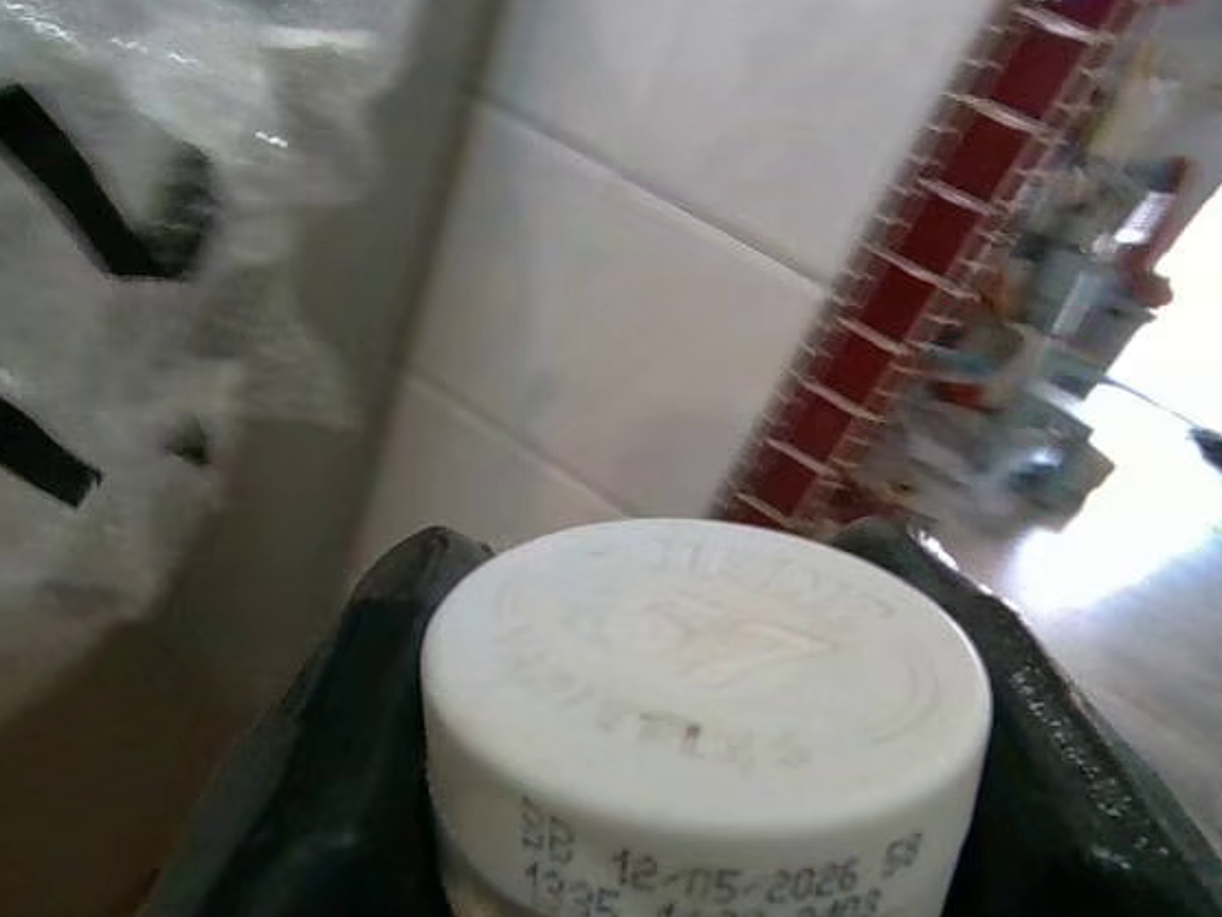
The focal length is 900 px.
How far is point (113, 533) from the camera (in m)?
0.293
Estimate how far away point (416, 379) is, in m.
0.766
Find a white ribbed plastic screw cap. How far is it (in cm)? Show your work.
Position in the image: (704, 748)
Endpoints: (427, 781), (979, 781)
Size in pixels = 979 - 427 = 552 px
True size: about 3.7 cm
Distance from the camera = focal length * true size / size in pixels = 900 * 3.7 / 552 = 6.0 cm
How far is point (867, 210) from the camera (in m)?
0.570
